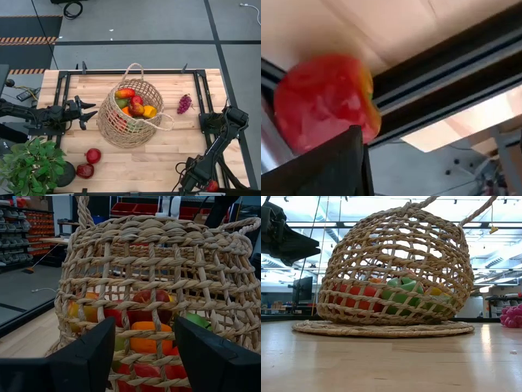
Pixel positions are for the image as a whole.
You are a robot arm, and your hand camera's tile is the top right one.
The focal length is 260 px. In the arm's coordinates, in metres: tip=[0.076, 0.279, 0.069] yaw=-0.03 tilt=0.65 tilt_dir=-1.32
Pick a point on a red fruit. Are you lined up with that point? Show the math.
Red fruit: at (326, 102)
Spot straight below the gripper: (412, 11)
Offset right in the picture: about -0.056 m
Offset up in the picture: about -0.018 m
Picture right, in the arm's axes = (cos(yaw), sin(yaw)) = (cos(-0.03), sin(-0.03)) = (1.000, -0.030)
Picture up, in the arm's axes = (-sin(yaw), cos(yaw)) = (0.030, 1.000)
Move = offset right * picture right + offset up * picture up = -0.056 * (1.000, -0.030) + (-0.018) * (0.030, 1.000) = (-0.057, -0.016) m
Target = tip + move = (0.076, 0.279) + (-0.057, -0.016) = (0.019, 0.263) m
Length of the move = sqrt((-0.057)^2 + (-0.016)^2) = 0.059 m
Lined up (within 0.02 m)? 0.059 >= 0.02, so no
